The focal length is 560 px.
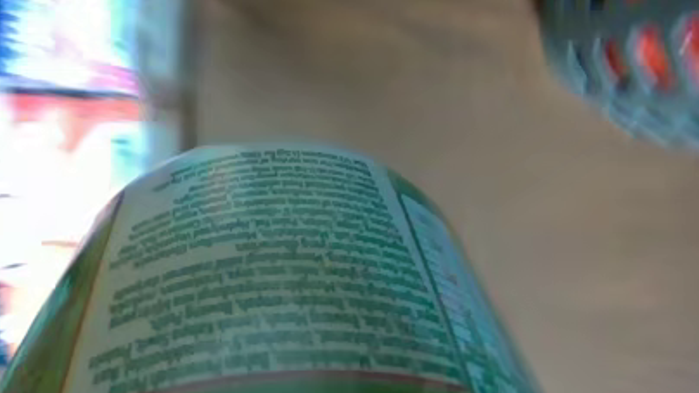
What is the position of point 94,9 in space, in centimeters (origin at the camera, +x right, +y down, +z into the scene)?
(-8.4, -6.2, 17.8)

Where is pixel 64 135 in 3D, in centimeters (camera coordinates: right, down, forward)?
(-9.8, -2.1, 18.3)

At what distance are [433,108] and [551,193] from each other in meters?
0.068

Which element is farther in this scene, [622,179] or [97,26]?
[622,179]

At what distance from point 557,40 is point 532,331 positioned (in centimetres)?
13.5

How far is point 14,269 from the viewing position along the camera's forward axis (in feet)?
0.619

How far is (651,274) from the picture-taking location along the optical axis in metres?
0.284

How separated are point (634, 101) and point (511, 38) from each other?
0.260ft

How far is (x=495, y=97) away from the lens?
10.31 inches

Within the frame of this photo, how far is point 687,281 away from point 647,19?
0.173m

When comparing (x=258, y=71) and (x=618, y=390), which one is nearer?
(x=258, y=71)

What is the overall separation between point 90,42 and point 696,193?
271 mm

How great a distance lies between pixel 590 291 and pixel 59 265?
0.778ft

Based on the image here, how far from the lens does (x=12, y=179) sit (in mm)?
183

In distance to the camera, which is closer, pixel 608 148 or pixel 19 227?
pixel 19 227

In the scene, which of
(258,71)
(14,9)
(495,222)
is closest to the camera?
(14,9)

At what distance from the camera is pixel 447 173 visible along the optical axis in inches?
10.39

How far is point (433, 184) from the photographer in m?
0.264

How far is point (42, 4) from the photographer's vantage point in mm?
174

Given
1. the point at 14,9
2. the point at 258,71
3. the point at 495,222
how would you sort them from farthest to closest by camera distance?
the point at 495,222
the point at 258,71
the point at 14,9

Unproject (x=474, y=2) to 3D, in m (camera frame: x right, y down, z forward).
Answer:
(0.053, -0.084, 0.255)

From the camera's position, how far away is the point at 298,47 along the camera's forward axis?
0.811 ft

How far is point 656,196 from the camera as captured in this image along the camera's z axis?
27.9cm
